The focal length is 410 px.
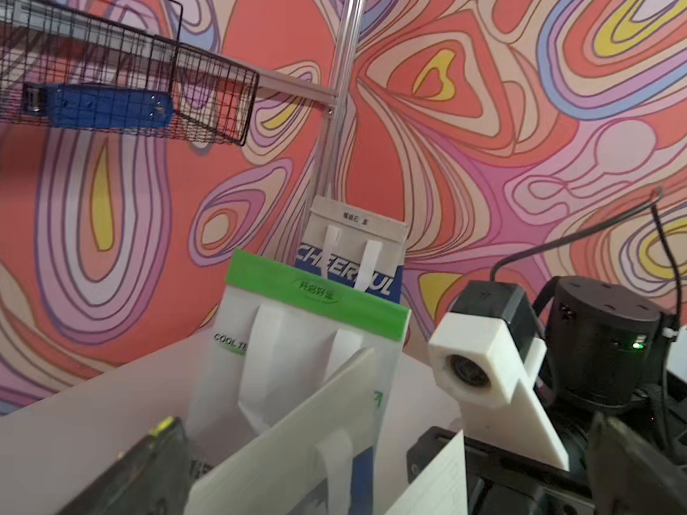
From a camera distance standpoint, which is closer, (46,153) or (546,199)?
(46,153)

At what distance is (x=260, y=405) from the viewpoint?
427 mm

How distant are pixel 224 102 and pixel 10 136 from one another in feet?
0.95

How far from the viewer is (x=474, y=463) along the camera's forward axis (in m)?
0.21

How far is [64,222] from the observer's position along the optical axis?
22.28 inches

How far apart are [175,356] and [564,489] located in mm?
656

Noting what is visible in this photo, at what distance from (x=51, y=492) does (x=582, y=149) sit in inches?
33.27

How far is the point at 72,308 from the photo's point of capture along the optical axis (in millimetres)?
613

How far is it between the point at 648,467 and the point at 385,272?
0.64 m

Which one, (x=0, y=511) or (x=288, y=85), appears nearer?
(x=0, y=511)

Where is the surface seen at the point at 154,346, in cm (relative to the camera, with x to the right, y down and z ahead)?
(-31.6, 13.7, 75.3)

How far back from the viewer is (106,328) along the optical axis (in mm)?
666

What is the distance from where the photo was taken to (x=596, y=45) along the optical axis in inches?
24.35

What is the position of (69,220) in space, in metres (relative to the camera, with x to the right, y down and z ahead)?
(-0.352, -0.049, 0.568)

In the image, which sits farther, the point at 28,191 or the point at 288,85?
the point at 288,85

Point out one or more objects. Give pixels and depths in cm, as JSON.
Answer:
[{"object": "Chinese-character bag", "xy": [267, 470], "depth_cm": 24.7}]

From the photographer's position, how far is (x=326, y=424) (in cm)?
28.5

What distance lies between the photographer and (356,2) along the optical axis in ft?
2.72
